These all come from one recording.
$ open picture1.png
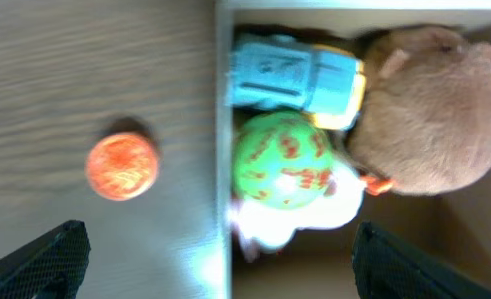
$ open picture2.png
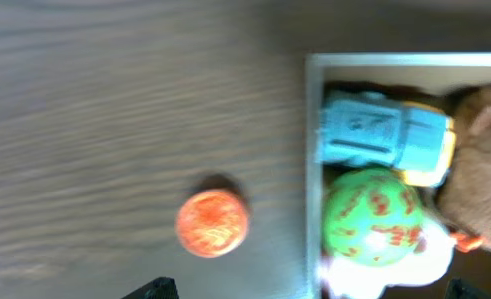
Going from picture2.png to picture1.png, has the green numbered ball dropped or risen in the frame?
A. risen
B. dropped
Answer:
A
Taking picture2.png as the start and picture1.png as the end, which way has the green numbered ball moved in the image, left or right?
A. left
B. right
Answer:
A
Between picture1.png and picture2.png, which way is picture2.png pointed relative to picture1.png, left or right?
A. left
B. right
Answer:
A
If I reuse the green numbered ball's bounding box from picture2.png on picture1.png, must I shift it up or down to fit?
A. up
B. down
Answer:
A
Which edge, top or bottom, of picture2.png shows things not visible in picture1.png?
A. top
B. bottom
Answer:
A
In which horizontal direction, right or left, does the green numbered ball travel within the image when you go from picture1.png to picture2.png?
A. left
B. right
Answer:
B
